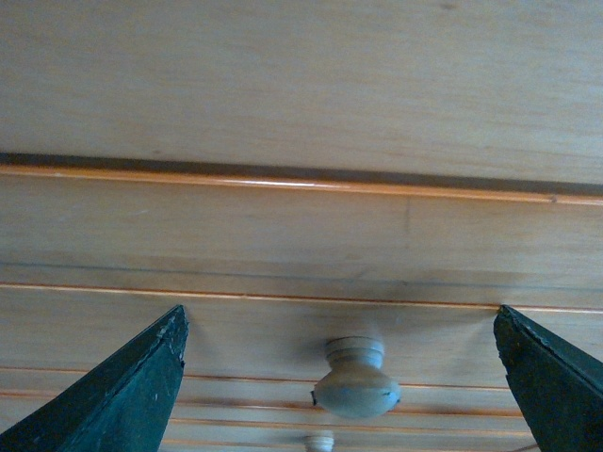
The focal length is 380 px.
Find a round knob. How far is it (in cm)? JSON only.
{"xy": [355, 382], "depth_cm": 10.5}
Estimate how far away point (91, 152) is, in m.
0.065
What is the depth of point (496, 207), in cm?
7.3
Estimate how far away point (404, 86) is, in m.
0.057
